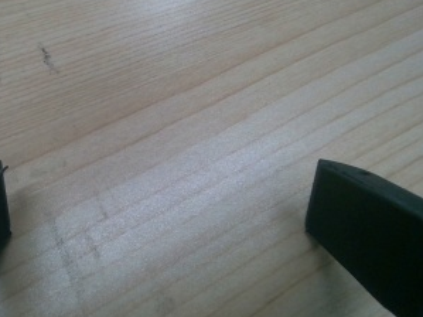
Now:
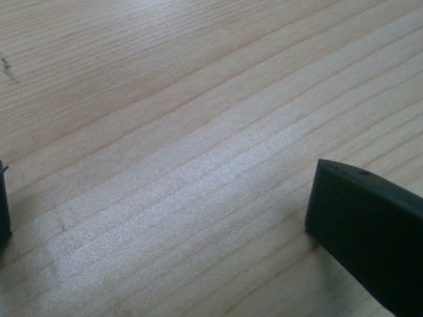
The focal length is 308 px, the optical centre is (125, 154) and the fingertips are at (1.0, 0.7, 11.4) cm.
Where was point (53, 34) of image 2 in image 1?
[91, 26]
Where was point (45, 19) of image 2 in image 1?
[84, 11]
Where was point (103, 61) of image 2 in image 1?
[142, 54]
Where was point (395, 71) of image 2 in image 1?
out of view
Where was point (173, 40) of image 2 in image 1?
[211, 36]
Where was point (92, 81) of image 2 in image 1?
[131, 73]
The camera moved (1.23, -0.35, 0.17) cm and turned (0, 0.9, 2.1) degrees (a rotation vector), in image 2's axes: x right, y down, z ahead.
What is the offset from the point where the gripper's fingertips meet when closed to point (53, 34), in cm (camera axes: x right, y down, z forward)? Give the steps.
Match in image 1: (91, 26)
Lens distortion: small
Corrected for the turn = (91, 26) rotated by (0, -0.9, -2.1) degrees = (81, 27)
Shift in x = 81 − 53 = 28 px
Pixels from centre = 81 − 125 = -44 px
Depth = (focal length × move right − pixels from centre × move ahead) ÷ shift = (308 × 1.23 − (-44) × 0.17) ÷ 28 = (378.84 − (-7.48)) ÷ 28 = 386.32 ÷ 28 = 13.8 cm
Right of the camera = (x − centre x) × depth ÷ focal length = (53 − 125) × 13.8 ÷ 308 = -3.2 cm
Down from the camera = (y − centre y) × depth ÷ focal length = (34 − 154) × 13.8 ÷ 308 = -5.4 cm
Offset = (right, down, depth) − fingertips = (-3.2, -5.4, 13.8) − (1.0, 0.7, 11.4) = (-4.2, -6.1, 2.4) cm
Between the fingers? no
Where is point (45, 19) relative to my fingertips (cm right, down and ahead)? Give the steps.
Match in image 1: (84, 11)
Lens distortion: small
Corrected for the turn = (84, 11) rotated by (0, -0.9, -2.1) degrees = (74, 12)
Shift in x = 74 − 45 = 29 px
Pixels from centre = 74 − 125 = -51 px
Depth = (focal length × move right − pixels from centre × move ahead) ÷ shift = (308 × 1.23 − (-51) × 0.17) ÷ 29 = (378.84 − (-8.67)) ÷ 29 = 387.51 ÷ 29 = 13.4 cm
Right of the camera = (x − centre x) × depth ÷ focal length = (45 − 125) × 13.4 ÷ 308 = -3.5 cm
Down from the camera = (y − centre y) × depth ÷ focal length = (19 − 154) × 13.4 ÷ 308 = -5.9 cm
Offset = (right, down, depth) − fingertips = (-3.5, -5.9, 13.4) − (1.0, 0.7, 11.4) = (-4.5, -6.6, 2.0) cm
Between the fingers? no
